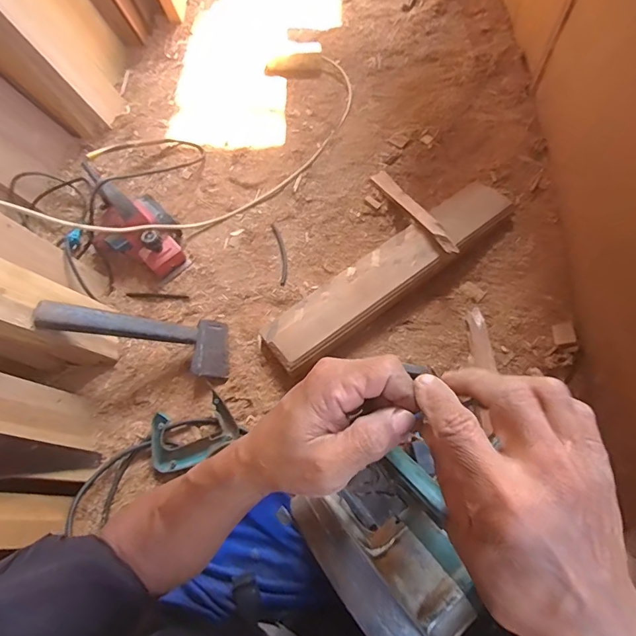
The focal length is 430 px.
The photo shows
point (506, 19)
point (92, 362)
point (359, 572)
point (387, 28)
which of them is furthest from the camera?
point (387, 28)

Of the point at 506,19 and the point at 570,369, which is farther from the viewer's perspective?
the point at 506,19

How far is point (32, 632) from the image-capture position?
10.71 inches

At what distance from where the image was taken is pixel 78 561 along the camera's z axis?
13.43 inches

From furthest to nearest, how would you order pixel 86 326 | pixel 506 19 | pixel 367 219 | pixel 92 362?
pixel 506 19
pixel 367 219
pixel 92 362
pixel 86 326

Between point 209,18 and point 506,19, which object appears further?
point 209,18

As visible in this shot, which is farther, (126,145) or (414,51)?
(414,51)

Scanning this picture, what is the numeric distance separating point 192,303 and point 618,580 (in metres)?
0.856

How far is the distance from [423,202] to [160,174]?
0.662 m

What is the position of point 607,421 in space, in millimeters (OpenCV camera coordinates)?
(466, 166, 696)

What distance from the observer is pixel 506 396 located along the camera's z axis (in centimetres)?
23.0

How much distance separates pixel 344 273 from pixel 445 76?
0.757 meters

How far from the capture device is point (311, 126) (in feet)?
3.894

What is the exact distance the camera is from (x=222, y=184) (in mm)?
1084

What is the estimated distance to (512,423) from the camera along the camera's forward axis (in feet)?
0.742

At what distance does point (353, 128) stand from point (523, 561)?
45.73 inches

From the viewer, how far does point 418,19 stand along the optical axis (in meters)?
1.385

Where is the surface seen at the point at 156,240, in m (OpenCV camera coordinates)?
(-0.344, -0.164, 0.922)

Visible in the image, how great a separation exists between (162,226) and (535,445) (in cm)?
89.0

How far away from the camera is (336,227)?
3.315 ft

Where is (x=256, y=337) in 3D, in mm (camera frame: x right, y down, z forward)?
(-128, 40, 898)

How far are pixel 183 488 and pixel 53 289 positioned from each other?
588mm

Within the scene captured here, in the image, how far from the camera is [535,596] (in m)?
0.208
